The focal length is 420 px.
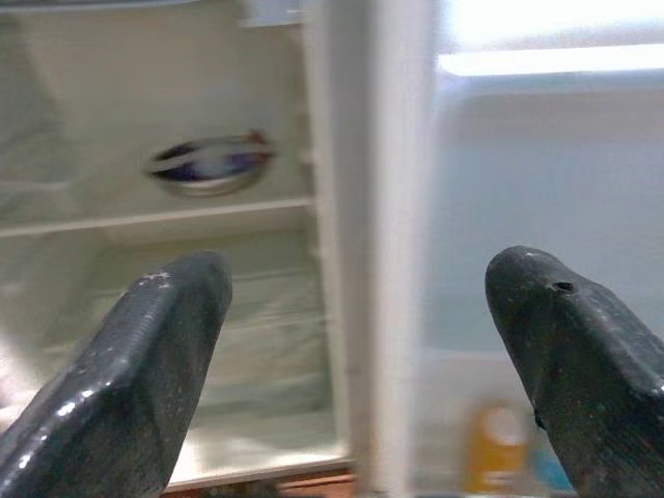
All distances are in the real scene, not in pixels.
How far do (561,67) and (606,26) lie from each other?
0.03 m

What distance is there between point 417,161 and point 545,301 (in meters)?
0.17

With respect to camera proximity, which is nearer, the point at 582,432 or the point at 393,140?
the point at 582,432

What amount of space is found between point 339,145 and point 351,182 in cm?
3.3

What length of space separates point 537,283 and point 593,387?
22mm

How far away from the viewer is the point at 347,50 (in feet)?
0.94

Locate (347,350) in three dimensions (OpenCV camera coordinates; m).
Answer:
(0.012, 0.107, 0.451)

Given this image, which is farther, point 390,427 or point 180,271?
point 390,427

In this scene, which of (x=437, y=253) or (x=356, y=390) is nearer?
(x=437, y=253)

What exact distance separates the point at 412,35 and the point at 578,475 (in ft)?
0.64

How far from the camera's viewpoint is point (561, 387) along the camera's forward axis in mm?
73

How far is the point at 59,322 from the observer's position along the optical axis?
59.5 cm

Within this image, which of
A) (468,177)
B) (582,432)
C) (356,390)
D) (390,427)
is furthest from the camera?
(356,390)

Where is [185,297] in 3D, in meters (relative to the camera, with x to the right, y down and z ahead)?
(-0.027, 0.008, 0.074)

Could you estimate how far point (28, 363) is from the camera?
532mm

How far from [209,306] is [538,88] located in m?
0.20

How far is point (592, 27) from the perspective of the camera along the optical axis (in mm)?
202

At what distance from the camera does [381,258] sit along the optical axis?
11.73 inches

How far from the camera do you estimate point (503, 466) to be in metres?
0.46

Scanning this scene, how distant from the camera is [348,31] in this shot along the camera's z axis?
28.1 cm

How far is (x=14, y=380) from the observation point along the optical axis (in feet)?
1.66

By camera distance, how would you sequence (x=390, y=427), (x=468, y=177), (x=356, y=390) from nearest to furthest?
(x=468, y=177)
(x=390, y=427)
(x=356, y=390)

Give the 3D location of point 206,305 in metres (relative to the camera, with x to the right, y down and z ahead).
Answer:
(-0.026, 0.011, 0.086)
